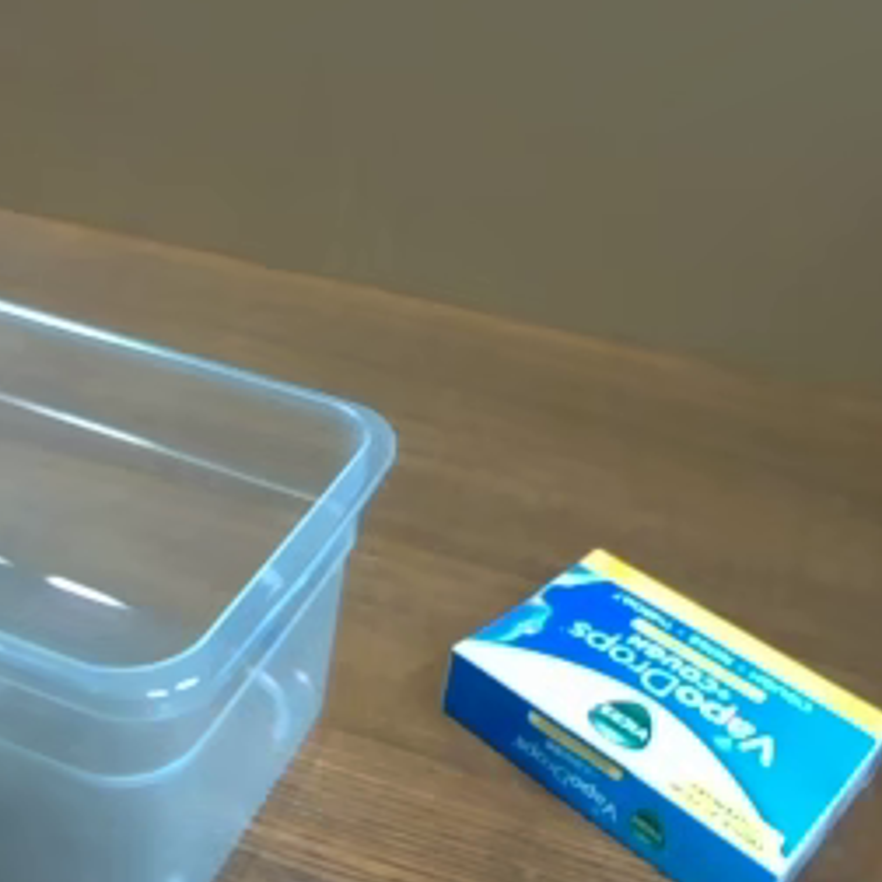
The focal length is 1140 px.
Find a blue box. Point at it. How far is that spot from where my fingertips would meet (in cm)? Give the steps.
Where the fingertips would meet: pixel (421, 753), depth ≈ 9.5 cm
Blue box: pixel (680, 729), depth ≈ 32.9 cm
Ahead = object depth − fingertip depth = 32.9 − 9.5 = 23.4 cm
Right of the fingertips ≈ 7.5 cm
Down from the fingertips ≈ 7.9 cm
Straight-line distance = √(ahead² + right² + down²) = √(23.4² + 7.5² + 7.9²) = 25.8 cm
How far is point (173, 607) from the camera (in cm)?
38.2
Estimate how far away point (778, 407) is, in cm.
58.4
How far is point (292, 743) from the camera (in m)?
0.33
